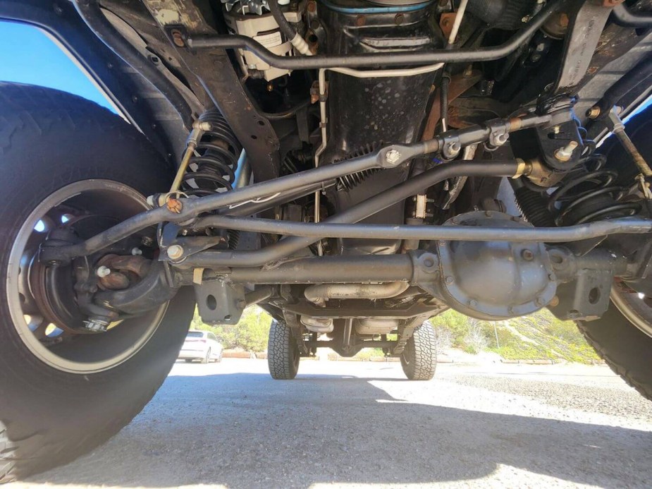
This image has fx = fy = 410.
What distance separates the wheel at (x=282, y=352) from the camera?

4.45m

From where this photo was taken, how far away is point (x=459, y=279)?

1.77m

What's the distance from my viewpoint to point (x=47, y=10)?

1.65m

